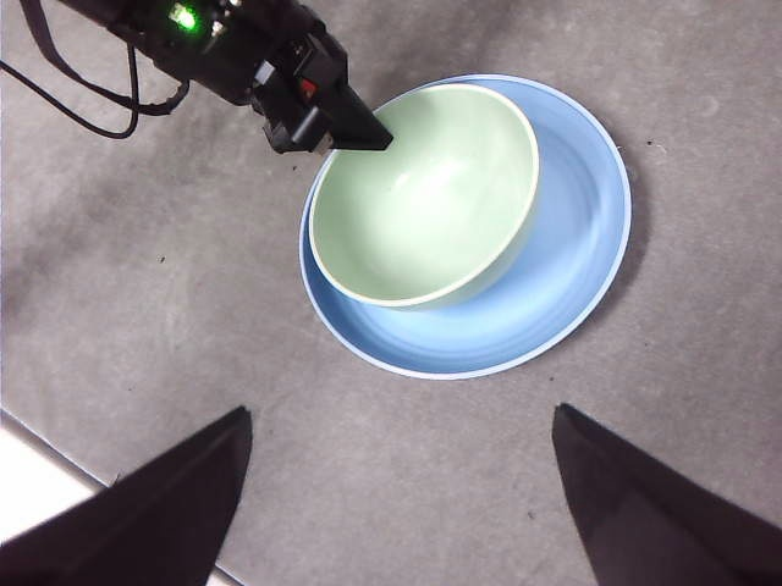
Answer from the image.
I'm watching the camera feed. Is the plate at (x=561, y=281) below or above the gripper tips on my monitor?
Above.
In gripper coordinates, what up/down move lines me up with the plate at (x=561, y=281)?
Down: 3.8 centimetres.
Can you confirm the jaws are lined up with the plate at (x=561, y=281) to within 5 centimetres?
No.
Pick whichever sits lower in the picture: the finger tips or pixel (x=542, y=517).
Pixel (x=542, y=517).
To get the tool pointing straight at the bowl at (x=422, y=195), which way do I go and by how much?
Right: 1.3 centimetres; up: 0.1 centimetres.
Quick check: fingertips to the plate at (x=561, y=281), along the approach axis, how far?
19.4 centimetres.
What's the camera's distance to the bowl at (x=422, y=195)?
35.5 centimetres.
